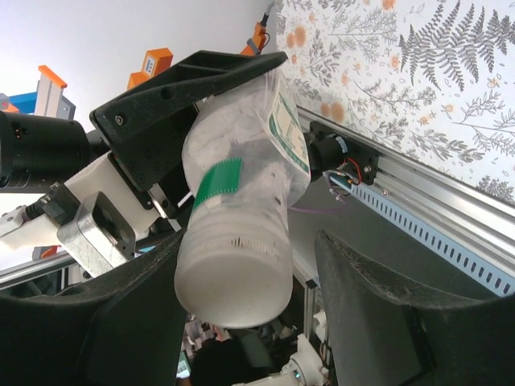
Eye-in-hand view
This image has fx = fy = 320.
[request] Find the left/right offset of the green label at (220, 180) relative to the tips of the gripper. Give it in centimetres.
[reply] It's 1.4 cm to the left.
